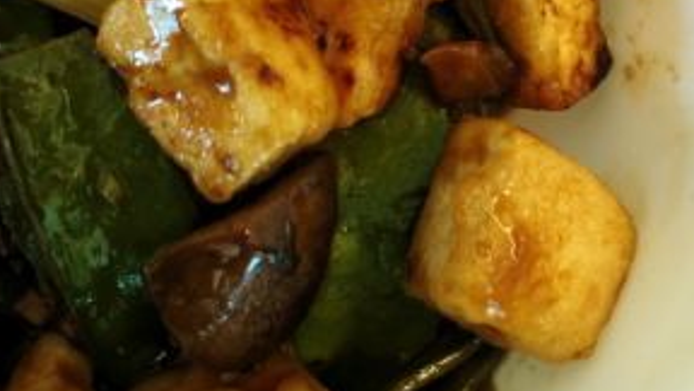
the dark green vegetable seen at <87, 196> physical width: 2.2 cm.
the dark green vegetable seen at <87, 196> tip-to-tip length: 4.2 cm.
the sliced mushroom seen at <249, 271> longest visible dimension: 2.8 cm.
